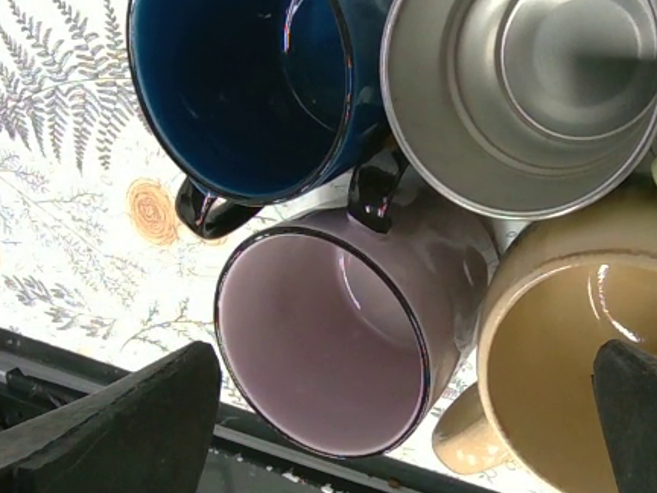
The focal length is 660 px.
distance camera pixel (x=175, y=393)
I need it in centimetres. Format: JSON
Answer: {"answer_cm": 12.6}
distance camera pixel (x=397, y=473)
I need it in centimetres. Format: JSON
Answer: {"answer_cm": 35.5}
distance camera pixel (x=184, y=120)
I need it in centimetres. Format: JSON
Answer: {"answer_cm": 24.6}
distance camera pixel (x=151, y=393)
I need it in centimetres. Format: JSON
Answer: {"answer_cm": 11.5}
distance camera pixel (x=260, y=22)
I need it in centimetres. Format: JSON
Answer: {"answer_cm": 27.3}
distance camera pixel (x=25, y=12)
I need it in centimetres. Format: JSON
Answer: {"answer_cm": 38.6}
